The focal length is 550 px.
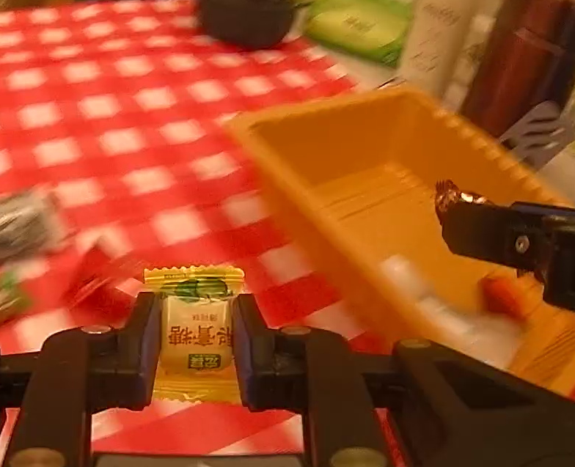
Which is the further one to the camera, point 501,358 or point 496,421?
point 501,358

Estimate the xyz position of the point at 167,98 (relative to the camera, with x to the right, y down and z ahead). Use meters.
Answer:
(-0.107, -0.122, 0.476)

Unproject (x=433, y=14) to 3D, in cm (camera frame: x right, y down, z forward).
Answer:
(16.5, -23.0, 54.3)

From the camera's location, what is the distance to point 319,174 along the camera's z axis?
427 mm

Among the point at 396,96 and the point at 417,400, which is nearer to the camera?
the point at 417,400

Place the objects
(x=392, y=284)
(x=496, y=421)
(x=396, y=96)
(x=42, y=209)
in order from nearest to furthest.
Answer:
(x=496, y=421)
(x=392, y=284)
(x=42, y=209)
(x=396, y=96)

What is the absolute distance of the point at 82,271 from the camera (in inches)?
11.33

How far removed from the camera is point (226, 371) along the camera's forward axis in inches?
5.32

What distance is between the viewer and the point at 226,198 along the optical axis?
0.39 m

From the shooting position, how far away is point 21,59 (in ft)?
1.51

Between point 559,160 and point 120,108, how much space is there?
0.50 meters

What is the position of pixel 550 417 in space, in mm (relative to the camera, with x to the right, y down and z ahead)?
(40, 28, 71)

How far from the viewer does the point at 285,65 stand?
0.58 m

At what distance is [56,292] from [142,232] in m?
0.07

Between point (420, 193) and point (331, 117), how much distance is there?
0.365 ft

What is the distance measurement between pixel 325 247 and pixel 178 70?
0.928 feet

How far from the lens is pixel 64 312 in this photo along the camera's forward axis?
0.941 ft

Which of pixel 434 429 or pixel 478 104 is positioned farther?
pixel 478 104

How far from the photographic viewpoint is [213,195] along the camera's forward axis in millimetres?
392

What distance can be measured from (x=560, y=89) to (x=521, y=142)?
91mm

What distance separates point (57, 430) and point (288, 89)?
50.6 cm

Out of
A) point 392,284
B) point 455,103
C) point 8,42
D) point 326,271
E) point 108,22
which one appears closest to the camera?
point 392,284

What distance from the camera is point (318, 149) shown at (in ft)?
1.36
